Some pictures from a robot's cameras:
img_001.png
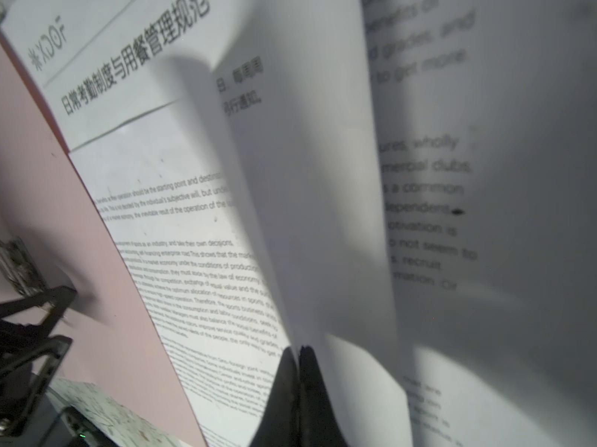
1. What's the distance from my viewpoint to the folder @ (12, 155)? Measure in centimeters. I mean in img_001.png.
17.7
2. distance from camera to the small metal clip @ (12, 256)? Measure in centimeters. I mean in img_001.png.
27.2
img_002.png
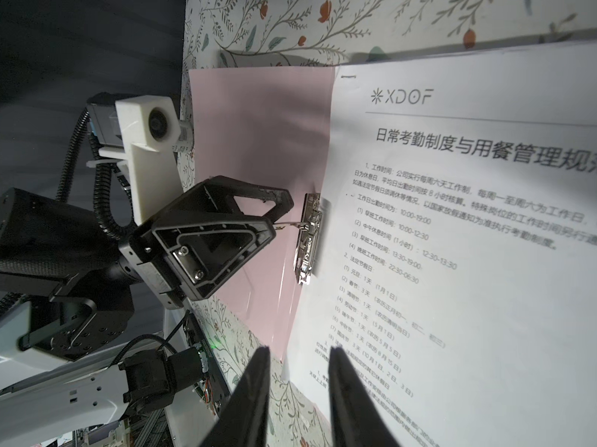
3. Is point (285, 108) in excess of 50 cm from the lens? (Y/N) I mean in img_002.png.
N
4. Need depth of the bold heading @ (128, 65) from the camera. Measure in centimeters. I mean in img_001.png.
9.9
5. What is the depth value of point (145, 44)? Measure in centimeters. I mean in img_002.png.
48.1
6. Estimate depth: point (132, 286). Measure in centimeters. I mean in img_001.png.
17.0
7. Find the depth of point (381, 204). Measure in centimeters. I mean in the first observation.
7.4
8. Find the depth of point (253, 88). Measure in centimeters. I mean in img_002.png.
30.7
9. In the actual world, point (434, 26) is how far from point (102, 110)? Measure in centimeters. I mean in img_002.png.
21.7
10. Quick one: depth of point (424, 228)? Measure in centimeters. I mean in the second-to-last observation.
7.1
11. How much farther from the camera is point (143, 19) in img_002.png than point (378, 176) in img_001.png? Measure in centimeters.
39.2
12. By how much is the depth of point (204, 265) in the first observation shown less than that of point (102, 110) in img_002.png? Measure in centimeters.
4.0
